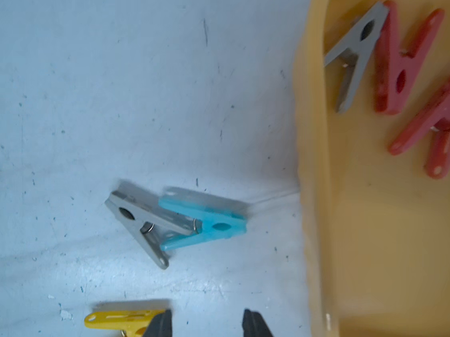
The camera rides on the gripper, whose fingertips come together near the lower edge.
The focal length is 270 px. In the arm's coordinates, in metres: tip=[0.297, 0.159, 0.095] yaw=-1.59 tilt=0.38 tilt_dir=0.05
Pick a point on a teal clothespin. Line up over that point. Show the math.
Teal clothespin: at (224, 225)
Going straight down, the gripper lands at: (214, 244)
Error right in the image: about 0.007 m
Error up in the image: about 0.014 m
Image right, in the arm's axes = (cos(yaw), sin(yaw)) = (cos(-1.59), sin(-1.59)) = (-0.019, -1.000)
Image up, in the arm's axes = (-sin(yaw), cos(yaw)) = (1.000, -0.019)
Move = error right * image right + error up * image up = 0.007 * (-0.019, -1.000) + 0.014 * (1.000, -0.019) = (0.014, -0.007) m
Goal = tip + move = (0.297, 0.159) + (0.014, -0.007) = (0.311, 0.152) m
Distance to move = sqrt(0.014^2 + (-0.007)^2) = 0.016 m
Already lined up (within 0.02 m)? 0.016 < 0.02, so yes
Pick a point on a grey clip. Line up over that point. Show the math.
Grey clip: at (354, 48)
Going straight down, the gripper lands at: (214, 244)
Error right in the image: about 0.078 m
Error up in the image: about 0.112 m
Image right, in the arm's axes = (cos(yaw), sin(yaw)) = (cos(-1.59), sin(-1.59)) = (-0.019, -1.000)
Image up, in the arm's axes = (-sin(yaw), cos(yaw)) = (1.000, -0.019)
Move = error right * image right + error up * image up = 0.078 * (-0.019, -1.000) + 0.112 * (1.000, -0.019) = (0.111, -0.080) m
Goal = tip + move = (0.297, 0.159) + (0.111, -0.080) = (0.408, 0.079) m
Distance to move = sqrt(0.111^2 + (-0.080)^2) = 0.137 m
Already lined up (within 0.02 m)? 0.137 >= 0.02, so no
